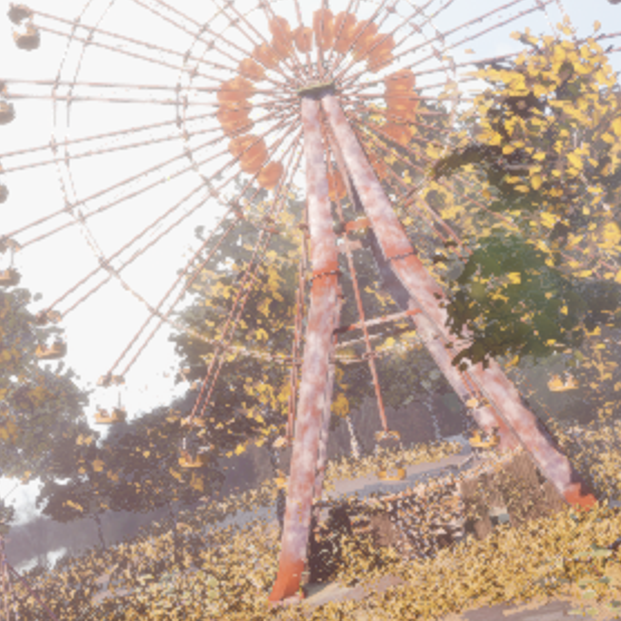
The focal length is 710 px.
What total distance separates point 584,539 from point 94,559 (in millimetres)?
47610

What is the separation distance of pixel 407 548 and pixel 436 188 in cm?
4663

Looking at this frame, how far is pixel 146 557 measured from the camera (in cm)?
5838

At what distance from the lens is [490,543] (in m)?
34.1

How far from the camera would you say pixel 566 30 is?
83.3ft

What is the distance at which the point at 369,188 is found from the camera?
40.1 metres

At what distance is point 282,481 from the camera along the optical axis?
1560 inches

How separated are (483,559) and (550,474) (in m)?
6.98

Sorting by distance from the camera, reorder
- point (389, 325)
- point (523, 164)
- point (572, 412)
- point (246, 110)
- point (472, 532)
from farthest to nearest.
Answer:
point (389, 325), point (572, 412), point (246, 110), point (472, 532), point (523, 164)

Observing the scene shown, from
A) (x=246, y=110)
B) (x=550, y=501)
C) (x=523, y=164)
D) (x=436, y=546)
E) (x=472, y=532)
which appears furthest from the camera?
(x=246, y=110)

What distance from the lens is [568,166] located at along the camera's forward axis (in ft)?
88.2

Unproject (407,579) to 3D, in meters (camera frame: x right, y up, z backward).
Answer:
(4.35, -11.73, -32.07)

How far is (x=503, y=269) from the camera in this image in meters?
24.2

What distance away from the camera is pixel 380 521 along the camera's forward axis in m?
37.6

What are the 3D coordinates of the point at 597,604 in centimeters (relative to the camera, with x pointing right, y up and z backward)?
(884, -892, -2213)

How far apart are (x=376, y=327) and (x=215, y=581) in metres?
41.4

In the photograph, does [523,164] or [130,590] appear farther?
[130,590]

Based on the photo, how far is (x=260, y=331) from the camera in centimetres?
5086

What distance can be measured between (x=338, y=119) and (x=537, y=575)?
2686 centimetres

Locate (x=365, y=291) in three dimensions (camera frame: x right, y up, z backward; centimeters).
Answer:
(560, 210, -7103)

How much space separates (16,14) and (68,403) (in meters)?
34.2

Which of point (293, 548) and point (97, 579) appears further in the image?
point (97, 579)

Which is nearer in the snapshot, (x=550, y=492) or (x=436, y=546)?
(x=436, y=546)
